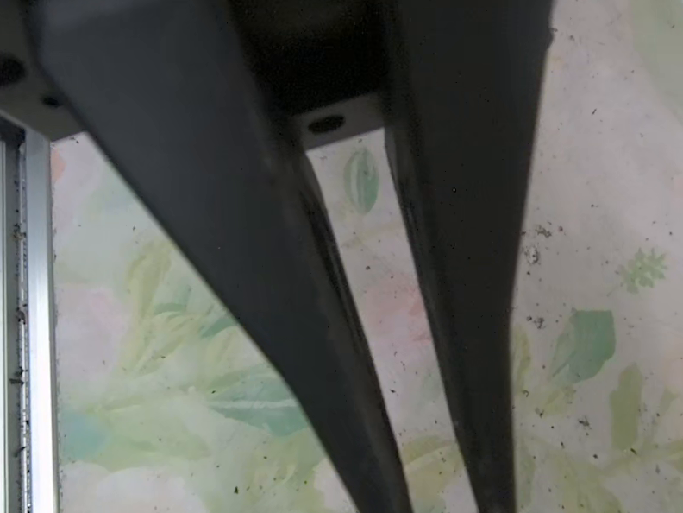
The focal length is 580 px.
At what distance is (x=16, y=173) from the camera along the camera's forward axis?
32.0cm

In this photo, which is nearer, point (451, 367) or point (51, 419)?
point (451, 367)

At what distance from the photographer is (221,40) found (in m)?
0.069

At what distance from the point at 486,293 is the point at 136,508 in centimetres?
23.2

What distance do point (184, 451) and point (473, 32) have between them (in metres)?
0.239

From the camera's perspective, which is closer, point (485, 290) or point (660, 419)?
point (485, 290)

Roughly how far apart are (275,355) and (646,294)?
0.303m

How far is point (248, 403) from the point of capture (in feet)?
0.903

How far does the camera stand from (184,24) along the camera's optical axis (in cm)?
6.8

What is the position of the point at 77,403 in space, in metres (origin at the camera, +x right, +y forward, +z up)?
(-0.116, 0.271, -0.064)

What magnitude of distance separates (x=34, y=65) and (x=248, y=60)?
0.090ft

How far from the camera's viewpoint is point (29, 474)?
26.1cm

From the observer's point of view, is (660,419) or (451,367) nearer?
(451,367)

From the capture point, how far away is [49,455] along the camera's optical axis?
0.263m

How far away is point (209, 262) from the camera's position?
7.3 centimetres

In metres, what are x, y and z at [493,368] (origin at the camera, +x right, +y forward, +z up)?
(0.021, 0.076, -0.015)

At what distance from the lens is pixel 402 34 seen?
0.229 feet

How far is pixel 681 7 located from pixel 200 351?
0.382 metres

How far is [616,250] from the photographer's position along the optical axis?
32.5 cm

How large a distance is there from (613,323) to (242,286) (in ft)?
0.940

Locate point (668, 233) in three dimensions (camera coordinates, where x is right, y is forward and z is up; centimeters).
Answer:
(19.8, 33.2, 1.2)
